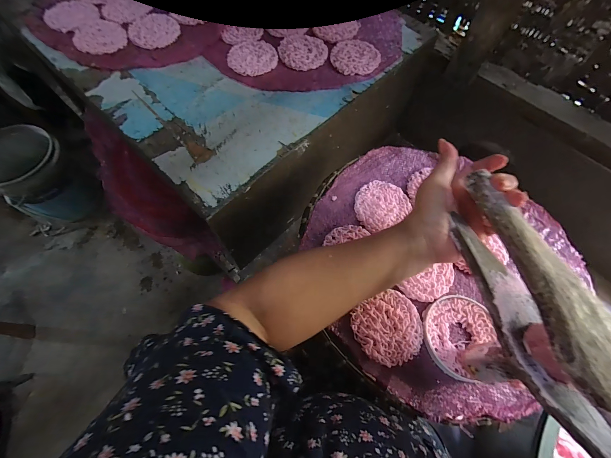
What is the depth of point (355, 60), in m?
0.442
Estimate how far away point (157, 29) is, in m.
0.445
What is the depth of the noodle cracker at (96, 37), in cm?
43.4
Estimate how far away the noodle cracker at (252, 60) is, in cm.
43.6
